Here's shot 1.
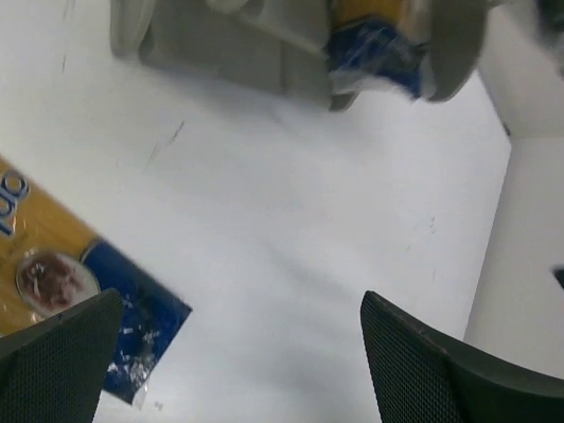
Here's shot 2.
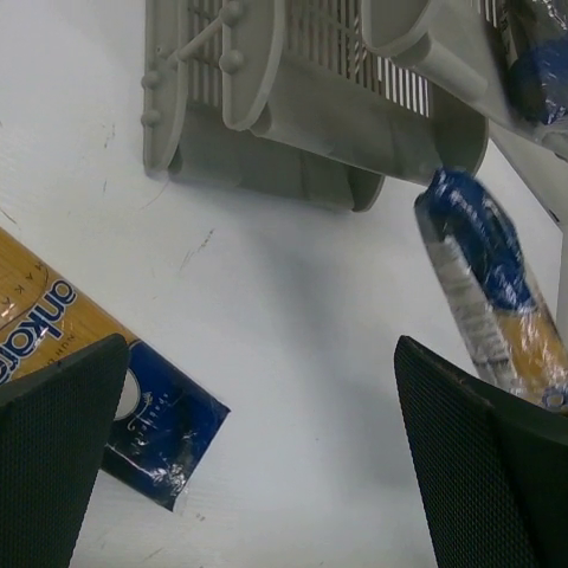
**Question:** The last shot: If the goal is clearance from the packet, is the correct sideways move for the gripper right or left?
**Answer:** Left.

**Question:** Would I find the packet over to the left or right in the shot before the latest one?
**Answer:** Left.

